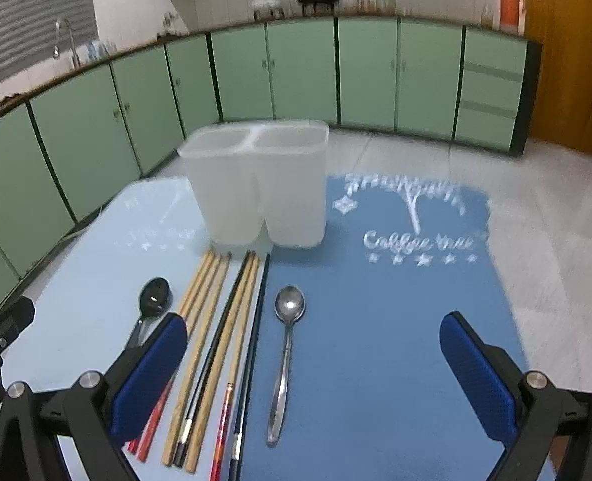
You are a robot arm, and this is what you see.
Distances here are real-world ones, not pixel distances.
- What is the direct line distance between the spot at 321,241 and the spot at 353,451?
- around 22 cm
- What's the distance from my viewpoint to the spot at 522,206?
- around 116 cm
- What is the depth value of the spot at 525,213?
- around 111 cm
- Camera distance of the spot at 353,451?
- around 18 cm
